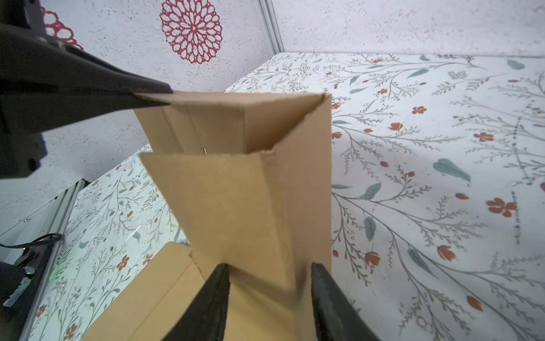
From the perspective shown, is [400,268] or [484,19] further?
[484,19]

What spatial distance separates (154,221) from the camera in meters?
0.309

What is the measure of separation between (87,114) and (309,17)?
0.598 metres

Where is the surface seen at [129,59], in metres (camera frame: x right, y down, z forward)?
(-0.380, -0.269, 0.510)

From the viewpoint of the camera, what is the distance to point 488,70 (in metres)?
0.258

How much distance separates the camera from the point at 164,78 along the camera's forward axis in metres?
0.567

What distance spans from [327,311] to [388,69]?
403mm

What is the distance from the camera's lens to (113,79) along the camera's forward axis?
11.0cm

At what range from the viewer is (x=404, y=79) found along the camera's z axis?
312 millimetres

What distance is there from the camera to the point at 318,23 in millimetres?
521

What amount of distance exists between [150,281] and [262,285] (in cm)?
20.4

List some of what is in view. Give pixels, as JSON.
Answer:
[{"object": "paper box", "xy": [236, 206]}]

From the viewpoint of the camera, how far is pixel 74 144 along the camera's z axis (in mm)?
518

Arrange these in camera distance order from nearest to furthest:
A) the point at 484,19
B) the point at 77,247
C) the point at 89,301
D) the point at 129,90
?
the point at 129,90 → the point at 89,301 → the point at 484,19 → the point at 77,247

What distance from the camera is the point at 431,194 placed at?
0.600 ft

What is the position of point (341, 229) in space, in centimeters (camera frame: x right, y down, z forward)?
(7.2, 5.9, 19.3)

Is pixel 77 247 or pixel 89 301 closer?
pixel 89 301

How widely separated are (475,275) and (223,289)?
17.8 cm
